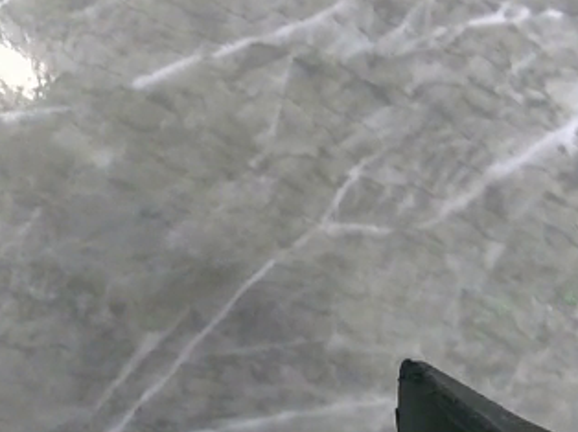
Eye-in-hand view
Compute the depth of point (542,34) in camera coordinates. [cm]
around 29.4 centimetres
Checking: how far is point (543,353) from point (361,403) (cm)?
around 8.7 centimetres
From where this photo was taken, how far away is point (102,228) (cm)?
around 23.8 centimetres
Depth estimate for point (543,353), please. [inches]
around 12.4 inches
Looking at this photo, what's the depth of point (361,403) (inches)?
around 11.1 inches
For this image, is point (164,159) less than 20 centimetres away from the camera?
no
